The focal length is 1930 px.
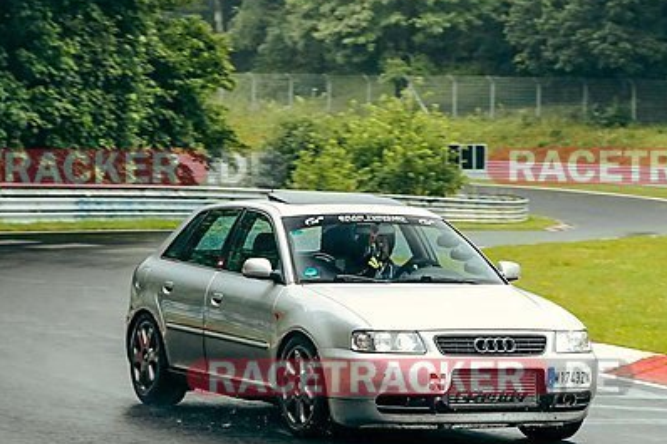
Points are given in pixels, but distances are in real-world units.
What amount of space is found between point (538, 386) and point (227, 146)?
44.1m

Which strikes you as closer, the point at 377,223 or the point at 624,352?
the point at 377,223

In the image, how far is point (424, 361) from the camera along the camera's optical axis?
12.1 m

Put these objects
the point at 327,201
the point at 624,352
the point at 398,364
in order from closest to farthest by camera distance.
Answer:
the point at 398,364 < the point at 327,201 < the point at 624,352

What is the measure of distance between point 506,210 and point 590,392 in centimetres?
4024

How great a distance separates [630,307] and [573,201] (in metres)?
40.9

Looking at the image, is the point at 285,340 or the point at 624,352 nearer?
the point at 285,340

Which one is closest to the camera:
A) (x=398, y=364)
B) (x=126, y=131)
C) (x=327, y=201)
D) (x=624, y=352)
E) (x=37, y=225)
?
(x=398, y=364)

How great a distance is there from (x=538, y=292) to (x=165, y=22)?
3088cm

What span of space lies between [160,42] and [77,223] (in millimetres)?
10560

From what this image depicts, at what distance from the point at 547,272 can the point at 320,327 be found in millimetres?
18073

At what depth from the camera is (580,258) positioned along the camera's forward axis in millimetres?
33968

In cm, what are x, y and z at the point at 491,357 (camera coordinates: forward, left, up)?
(1227, -101, -86)

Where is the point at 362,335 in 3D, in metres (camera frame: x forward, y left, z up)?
(12.18, -0.19, -0.72)

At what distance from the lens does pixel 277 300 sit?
513 inches

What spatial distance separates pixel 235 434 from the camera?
508 inches

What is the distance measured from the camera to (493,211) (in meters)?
52.4

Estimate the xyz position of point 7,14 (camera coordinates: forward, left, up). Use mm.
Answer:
(48150, 8080, 5156)

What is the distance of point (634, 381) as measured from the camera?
55.8ft

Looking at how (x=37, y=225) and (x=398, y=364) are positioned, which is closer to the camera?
(x=398, y=364)

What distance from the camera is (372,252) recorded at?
13602 mm

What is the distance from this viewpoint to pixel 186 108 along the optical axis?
180ft

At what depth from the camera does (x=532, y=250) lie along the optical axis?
118 ft
